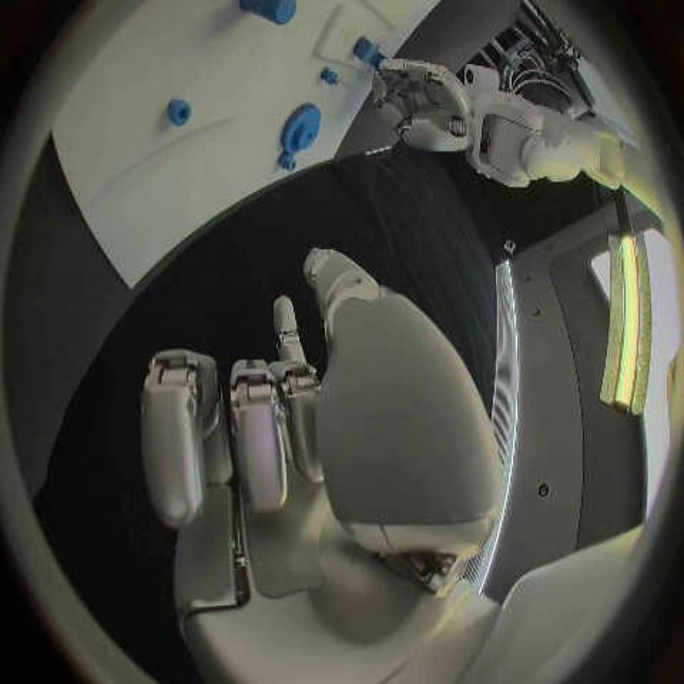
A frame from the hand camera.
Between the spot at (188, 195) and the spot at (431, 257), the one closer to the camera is the spot at (188, 195).
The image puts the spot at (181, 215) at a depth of 14.4 centimetres.
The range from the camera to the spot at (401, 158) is 110.9 centimetres.
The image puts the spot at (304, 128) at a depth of 17.5 centimetres.
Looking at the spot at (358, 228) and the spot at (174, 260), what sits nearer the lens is the spot at (174, 260).
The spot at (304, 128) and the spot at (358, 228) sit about 60.6 centimetres from each other.
